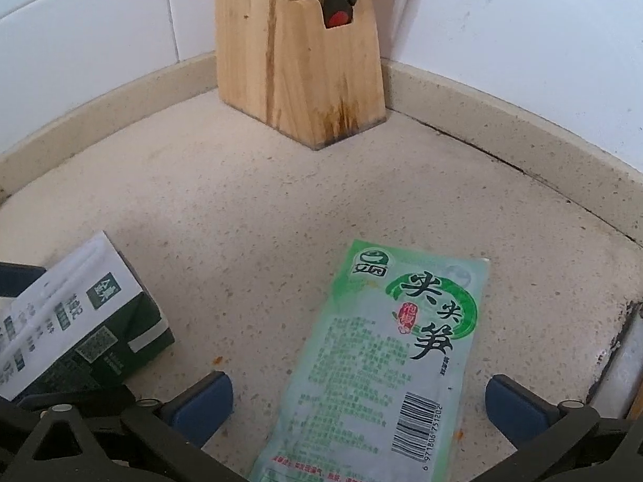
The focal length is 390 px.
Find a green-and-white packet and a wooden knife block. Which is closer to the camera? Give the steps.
Green-and-white packet: pixel (369, 407), depth ≈ 15.7 cm
Wooden knife block: pixel (302, 76), depth ≈ 28.0 cm
Comparison: 15.7 < 28.0
Closer to the camera: green-and-white packet
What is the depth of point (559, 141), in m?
0.25
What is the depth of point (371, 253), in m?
0.22
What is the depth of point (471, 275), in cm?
20.6
